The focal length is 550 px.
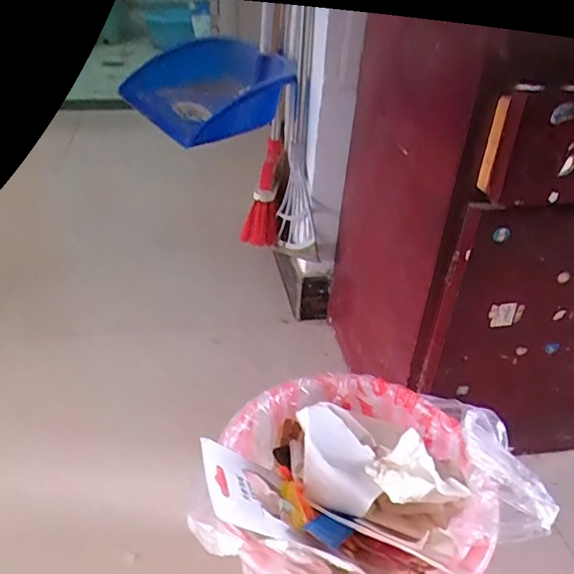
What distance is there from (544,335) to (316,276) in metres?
0.452

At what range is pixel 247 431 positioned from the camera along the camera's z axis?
20.49 inches

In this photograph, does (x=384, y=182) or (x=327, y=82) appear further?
(x=327, y=82)

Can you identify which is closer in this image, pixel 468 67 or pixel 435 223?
pixel 468 67

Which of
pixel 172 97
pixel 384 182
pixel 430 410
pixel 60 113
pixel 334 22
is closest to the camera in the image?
pixel 430 410

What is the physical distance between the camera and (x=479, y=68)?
0.463m

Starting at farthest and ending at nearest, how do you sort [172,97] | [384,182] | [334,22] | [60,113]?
[60,113] > [172,97] > [334,22] > [384,182]

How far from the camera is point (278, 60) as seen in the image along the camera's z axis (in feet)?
3.157

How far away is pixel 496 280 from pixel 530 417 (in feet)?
0.907

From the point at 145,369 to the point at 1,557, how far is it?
0.355m

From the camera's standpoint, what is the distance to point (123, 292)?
1.067 m

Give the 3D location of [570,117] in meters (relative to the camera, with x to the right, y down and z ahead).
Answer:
(0.236, -0.141, 0.458)

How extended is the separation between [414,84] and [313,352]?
1.732ft

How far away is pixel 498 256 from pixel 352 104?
1.387 feet

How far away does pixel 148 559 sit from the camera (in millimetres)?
644

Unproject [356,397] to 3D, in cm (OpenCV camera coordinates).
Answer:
(7.4, 11.8, 58.5)

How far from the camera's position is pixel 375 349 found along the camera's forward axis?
0.796m

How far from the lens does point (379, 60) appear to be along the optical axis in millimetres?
773

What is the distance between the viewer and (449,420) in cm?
53.6

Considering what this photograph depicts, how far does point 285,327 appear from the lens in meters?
1.058

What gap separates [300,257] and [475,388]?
445 millimetres

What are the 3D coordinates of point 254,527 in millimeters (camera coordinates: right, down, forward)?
(-25, 184, 418)

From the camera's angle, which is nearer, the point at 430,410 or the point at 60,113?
the point at 430,410
